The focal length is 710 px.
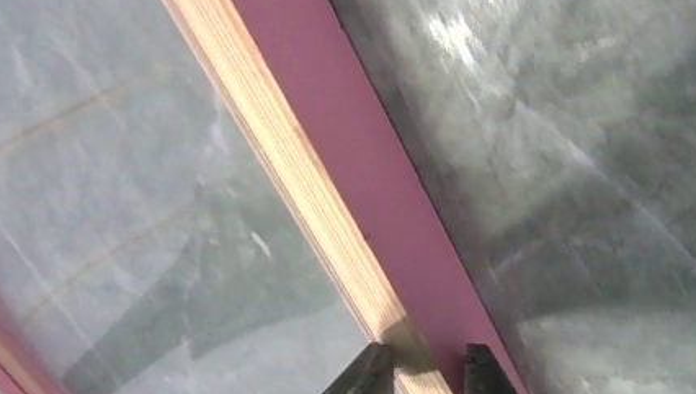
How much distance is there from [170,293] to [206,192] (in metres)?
0.064

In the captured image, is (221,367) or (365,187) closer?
(365,187)

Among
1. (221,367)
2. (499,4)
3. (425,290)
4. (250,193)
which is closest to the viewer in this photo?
(499,4)

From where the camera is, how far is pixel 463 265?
15.0cm

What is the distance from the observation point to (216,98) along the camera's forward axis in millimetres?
169

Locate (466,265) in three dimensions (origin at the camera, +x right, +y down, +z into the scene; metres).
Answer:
(0.025, 0.015, 0.149)

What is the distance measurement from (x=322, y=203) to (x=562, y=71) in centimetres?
4.8

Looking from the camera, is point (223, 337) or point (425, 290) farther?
point (223, 337)

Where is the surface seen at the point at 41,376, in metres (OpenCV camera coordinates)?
(-0.163, 0.098, 0.402)

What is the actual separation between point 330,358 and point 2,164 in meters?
0.137

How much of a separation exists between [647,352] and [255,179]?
9.9 centimetres

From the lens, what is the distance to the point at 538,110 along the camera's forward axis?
118 mm

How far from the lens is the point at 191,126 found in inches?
7.13

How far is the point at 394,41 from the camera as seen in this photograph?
0.422 feet

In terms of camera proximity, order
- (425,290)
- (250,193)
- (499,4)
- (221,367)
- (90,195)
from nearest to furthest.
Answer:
(499,4) → (425,290) → (250,193) → (90,195) → (221,367)

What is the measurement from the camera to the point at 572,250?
129 mm

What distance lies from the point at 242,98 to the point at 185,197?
7.9 centimetres

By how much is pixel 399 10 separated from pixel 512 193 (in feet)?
0.126

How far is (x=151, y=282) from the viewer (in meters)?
0.248

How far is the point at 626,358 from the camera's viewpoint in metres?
0.136

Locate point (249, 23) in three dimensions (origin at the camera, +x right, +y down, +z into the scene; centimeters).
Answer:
(-1.5, -2.8, 12.1)

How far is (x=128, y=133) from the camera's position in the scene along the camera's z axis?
0.201m

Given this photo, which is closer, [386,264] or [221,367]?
[386,264]
